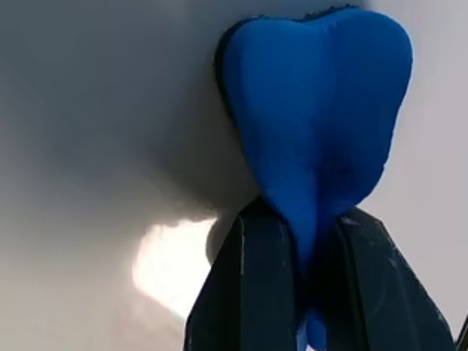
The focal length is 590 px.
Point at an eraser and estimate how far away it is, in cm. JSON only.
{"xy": [315, 109], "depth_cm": 11.0}
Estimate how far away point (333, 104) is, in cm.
11.0
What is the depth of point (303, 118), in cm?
11.0
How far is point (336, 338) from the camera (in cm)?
10.1
